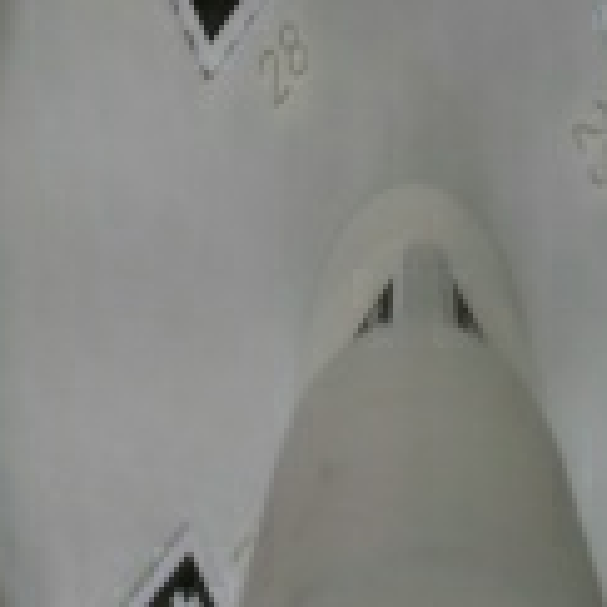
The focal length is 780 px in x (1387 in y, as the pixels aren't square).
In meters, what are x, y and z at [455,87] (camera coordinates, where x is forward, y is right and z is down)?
(0.148, 0.029, -0.023)

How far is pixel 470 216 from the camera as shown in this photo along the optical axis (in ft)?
0.493

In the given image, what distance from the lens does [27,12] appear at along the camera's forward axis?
0.513ft

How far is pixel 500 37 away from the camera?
14.5 cm

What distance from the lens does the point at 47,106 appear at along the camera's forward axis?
0.159 meters

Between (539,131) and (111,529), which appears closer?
(539,131)

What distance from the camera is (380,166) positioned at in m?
0.152

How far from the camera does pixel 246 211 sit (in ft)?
0.516

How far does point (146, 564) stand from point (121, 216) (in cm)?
4.3

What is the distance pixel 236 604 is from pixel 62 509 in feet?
0.127

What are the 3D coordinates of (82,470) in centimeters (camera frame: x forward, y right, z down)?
(17.0, -4.6, 2.0)

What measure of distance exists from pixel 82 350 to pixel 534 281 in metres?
0.092

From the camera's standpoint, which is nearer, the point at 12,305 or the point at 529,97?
the point at 529,97

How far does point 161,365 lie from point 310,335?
32 mm

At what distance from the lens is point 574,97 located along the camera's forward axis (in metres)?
0.145

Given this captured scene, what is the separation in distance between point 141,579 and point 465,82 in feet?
0.296

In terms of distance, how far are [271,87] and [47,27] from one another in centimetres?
4.4

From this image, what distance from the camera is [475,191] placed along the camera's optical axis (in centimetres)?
15.0

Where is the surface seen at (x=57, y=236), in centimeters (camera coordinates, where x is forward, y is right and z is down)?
(16.3, -4.9, -0.8)

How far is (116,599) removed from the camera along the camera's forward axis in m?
0.174
